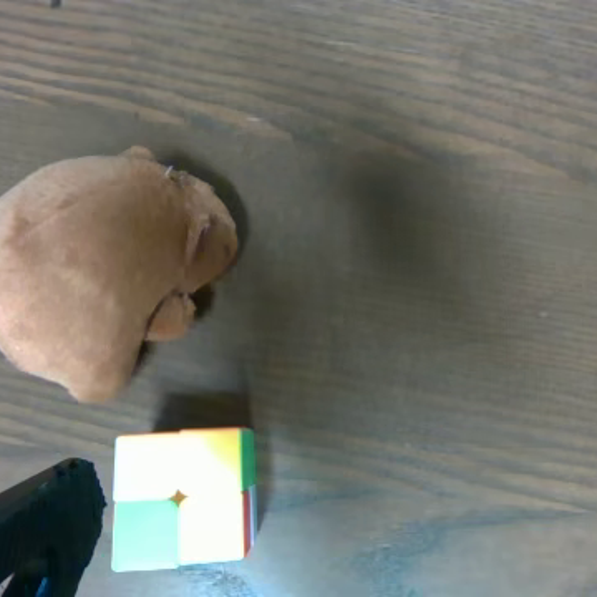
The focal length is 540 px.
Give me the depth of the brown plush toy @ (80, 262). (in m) 0.195 m
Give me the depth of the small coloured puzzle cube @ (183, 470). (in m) 0.208 m
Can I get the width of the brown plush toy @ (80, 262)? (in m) 0.098 m
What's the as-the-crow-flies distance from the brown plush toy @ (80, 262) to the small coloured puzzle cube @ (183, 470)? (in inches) 3.4 in
